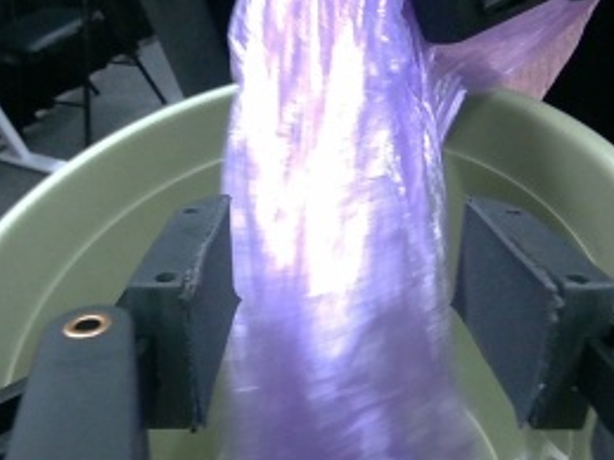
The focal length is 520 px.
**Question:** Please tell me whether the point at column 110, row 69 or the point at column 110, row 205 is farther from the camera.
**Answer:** Of the point at column 110, row 69 and the point at column 110, row 205, the one farther from the camera is the point at column 110, row 69.

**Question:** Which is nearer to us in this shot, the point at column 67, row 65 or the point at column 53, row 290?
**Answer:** In the comparison between the point at column 67, row 65 and the point at column 53, row 290, the closer to the camera is the point at column 53, row 290.

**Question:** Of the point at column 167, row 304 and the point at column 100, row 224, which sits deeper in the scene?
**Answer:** Depth comparison of the point at column 167, row 304 and the point at column 100, row 224: the farther is the point at column 100, row 224.

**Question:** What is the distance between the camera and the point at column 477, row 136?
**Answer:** Relative to the camera, the point at column 477, row 136 sits at a depth of 198 mm.

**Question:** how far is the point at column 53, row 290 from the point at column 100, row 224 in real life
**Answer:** The point at column 53, row 290 lies at a distance from the point at column 100, row 224 of about 34 mm.

